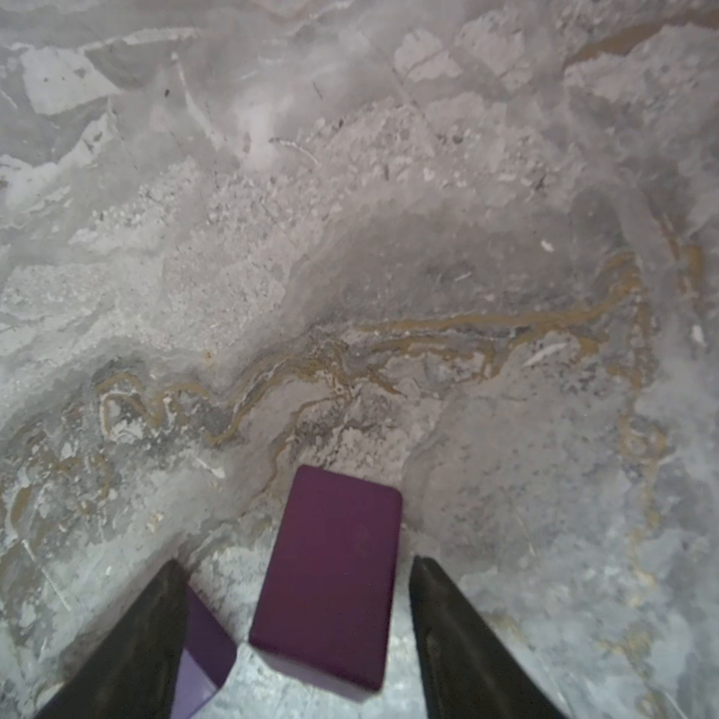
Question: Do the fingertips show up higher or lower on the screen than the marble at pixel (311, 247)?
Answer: In the photo, the fingertips appear lower than the marble at pixel (311, 247).

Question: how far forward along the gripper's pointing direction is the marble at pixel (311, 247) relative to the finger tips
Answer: Approx. 4.9 centimeters.

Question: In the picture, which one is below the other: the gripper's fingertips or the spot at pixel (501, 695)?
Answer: The spot at pixel (501, 695) appears below the gripper's fingertips in the picture.

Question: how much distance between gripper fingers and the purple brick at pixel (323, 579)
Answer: The purple brick at pixel (323, 579) is 0.5 centimeters away.

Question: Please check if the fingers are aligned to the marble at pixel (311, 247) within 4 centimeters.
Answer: No

